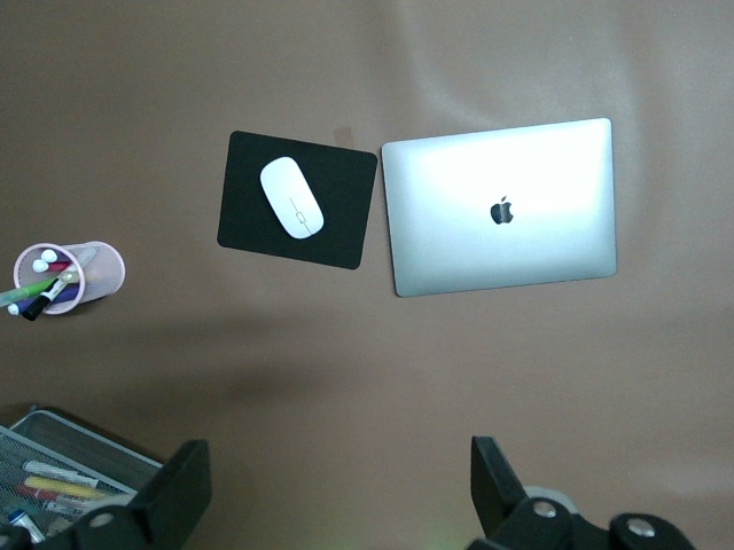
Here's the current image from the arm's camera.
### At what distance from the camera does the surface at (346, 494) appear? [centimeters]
Around 67.7 centimeters.

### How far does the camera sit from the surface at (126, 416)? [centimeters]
Around 67.8 centimeters.

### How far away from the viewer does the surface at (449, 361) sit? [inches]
I'd estimate 25.2 inches.

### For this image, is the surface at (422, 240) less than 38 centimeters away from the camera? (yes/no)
no

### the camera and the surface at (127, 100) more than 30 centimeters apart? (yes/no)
yes

